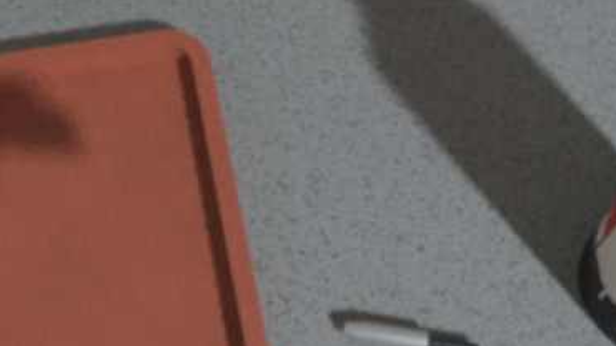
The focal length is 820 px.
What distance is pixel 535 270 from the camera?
0.980 ft

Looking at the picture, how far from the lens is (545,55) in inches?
13.48

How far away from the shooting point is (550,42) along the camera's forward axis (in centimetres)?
34.6

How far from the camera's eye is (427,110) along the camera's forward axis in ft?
1.08

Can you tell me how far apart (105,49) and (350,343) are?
0.14 meters

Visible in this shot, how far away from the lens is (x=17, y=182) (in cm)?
30.9

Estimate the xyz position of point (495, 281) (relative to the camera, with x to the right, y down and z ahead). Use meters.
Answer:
(0.068, 0.040, 0.297)

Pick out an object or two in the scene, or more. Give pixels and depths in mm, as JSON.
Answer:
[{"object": "plug", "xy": [405, 338], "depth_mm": 280}, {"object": "tray", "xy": [67, 248], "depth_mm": 298}]

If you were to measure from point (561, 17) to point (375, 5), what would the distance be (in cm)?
8.3

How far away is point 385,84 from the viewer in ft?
1.10

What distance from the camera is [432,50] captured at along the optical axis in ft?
1.12

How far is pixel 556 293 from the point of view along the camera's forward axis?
29.5 cm

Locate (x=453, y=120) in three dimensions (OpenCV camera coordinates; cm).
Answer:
(5.9, -2.1, 32.7)

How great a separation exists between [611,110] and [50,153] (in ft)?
0.72
